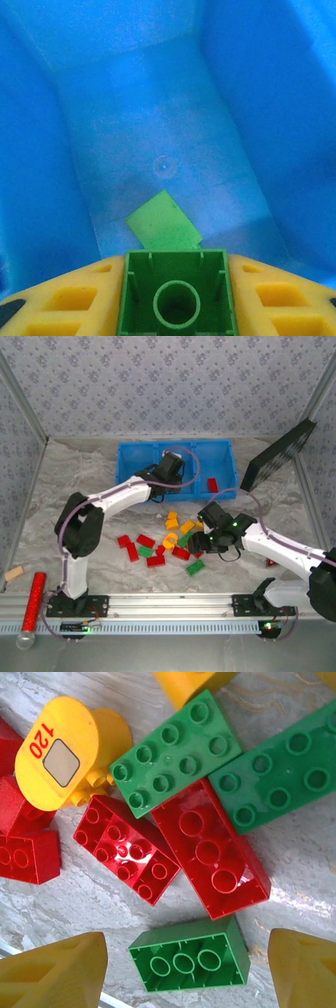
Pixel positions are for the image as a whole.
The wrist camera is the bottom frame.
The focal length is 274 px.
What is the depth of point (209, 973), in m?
0.154
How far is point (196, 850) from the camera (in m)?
0.133
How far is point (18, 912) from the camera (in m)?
0.227
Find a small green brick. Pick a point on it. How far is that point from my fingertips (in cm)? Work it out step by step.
Where the fingertips would meet: pixel (188, 944), depth ≈ 9.3 cm
Small green brick: pixel (190, 955), depth ≈ 15.0 cm
Ahead = object depth − fingertip depth = 15.0 − 9.3 = 5.7 cm
Right of the fingertips ≈ 0.2 cm
Down from the fingertips ≈ 2.8 cm
Distance = √(ahead² + right² + down²) = √(5.7² + 0.2² + 2.8²) = 6.4 cm
